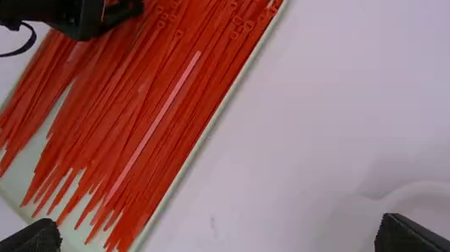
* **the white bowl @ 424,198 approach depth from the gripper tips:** 118 millimeters
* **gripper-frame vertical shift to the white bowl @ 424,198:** 87 millimeters down
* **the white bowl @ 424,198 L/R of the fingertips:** right
